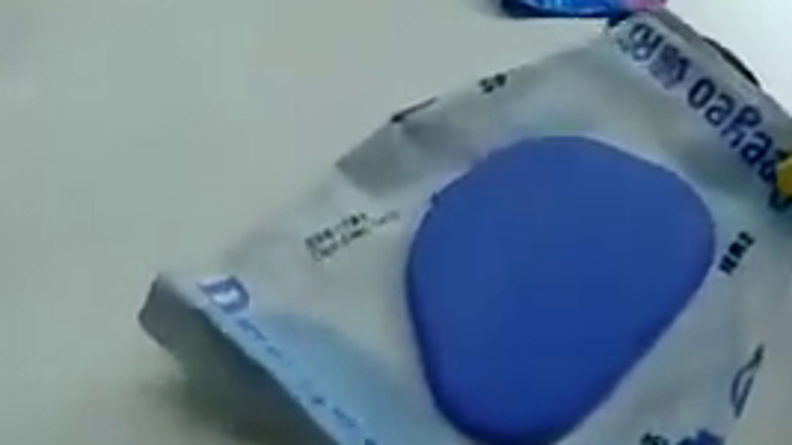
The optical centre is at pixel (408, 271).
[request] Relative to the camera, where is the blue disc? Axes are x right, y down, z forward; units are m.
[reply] [0.040, 0.001, 0.165]
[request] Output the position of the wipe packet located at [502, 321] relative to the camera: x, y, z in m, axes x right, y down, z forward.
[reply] [0.023, 0.016, 0.153]
